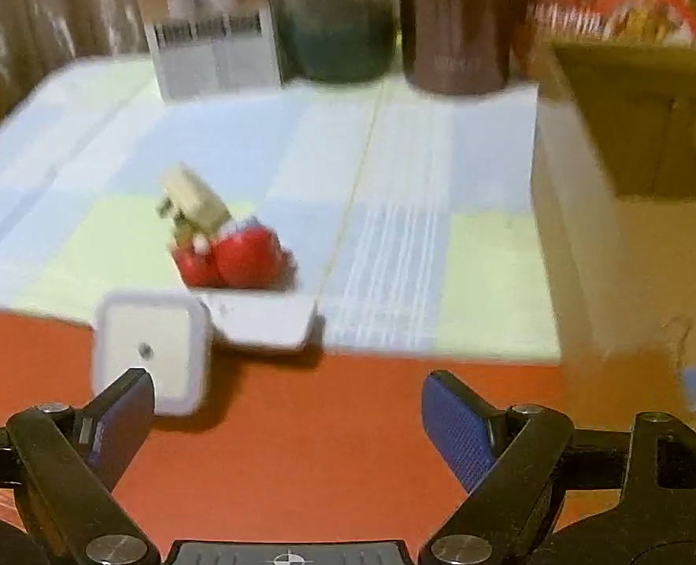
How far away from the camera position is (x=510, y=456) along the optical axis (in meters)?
0.085

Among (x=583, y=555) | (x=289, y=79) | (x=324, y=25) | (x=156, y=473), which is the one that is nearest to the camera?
(x=583, y=555)

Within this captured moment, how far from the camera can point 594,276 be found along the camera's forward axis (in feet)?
0.798

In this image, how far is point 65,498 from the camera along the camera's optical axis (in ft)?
0.209

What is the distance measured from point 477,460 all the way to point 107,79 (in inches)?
27.44

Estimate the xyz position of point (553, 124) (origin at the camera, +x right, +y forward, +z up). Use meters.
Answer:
(0.124, 0.327, 0.091)

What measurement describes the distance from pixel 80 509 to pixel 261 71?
571mm

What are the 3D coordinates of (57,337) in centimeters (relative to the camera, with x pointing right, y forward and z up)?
(-19.2, 35.7, -4.0)

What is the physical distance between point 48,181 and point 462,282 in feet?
1.265

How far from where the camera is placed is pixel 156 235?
1.402 ft

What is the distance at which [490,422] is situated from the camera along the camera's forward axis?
106 mm

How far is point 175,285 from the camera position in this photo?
38.6 centimetres

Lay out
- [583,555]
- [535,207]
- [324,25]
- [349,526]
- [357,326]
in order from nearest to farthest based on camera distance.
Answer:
1. [583,555]
2. [349,526]
3. [357,326]
4. [535,207]
5. [324,25]

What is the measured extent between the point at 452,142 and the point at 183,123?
0.869 feet

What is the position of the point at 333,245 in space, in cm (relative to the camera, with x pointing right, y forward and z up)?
(-1.0, 40.6, 2.6)

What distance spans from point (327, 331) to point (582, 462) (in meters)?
0.265

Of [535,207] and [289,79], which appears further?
[289,79]

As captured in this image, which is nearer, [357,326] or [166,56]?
[357,326]

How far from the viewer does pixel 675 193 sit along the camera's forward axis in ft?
1.334

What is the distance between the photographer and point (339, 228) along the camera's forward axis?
42.0cm

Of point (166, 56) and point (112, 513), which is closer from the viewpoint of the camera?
point (112, 513)

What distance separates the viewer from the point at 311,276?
385 mm

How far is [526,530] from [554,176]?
0.969 feet
